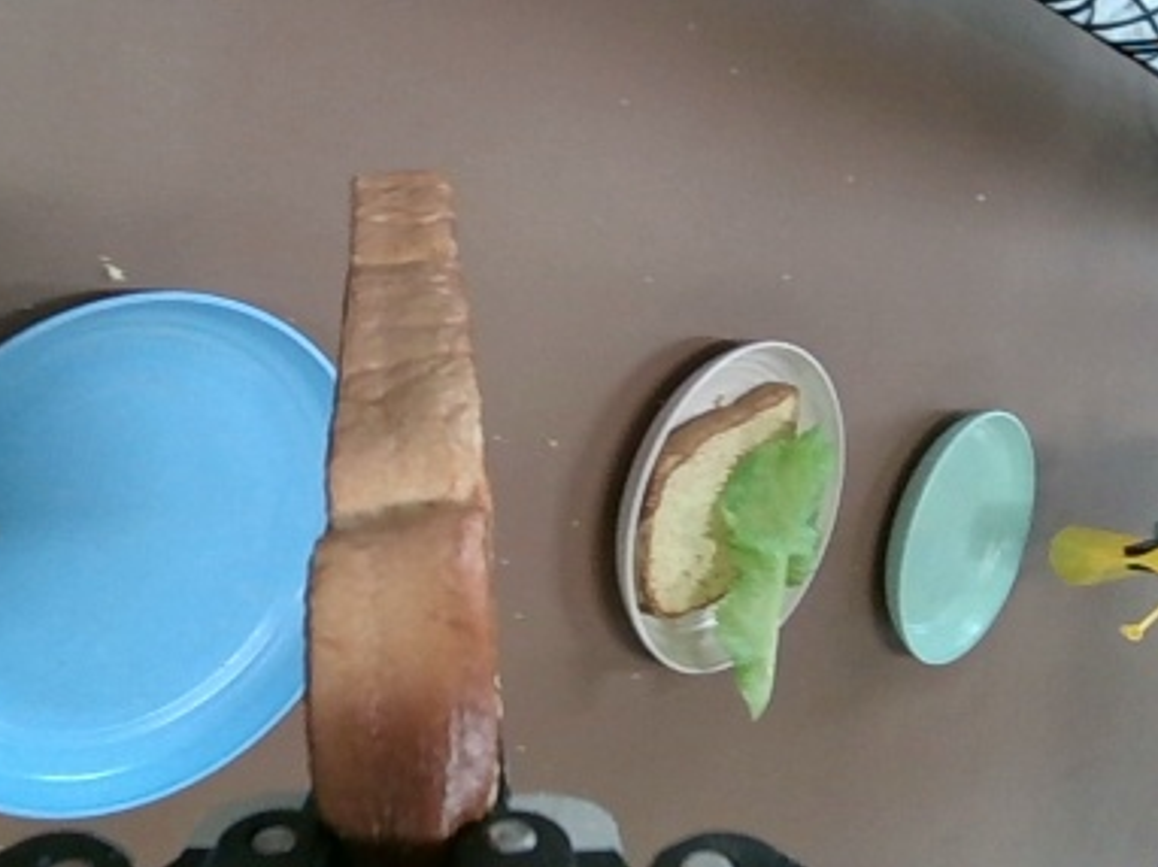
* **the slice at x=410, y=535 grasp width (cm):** 2
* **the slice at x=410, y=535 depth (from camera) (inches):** 5
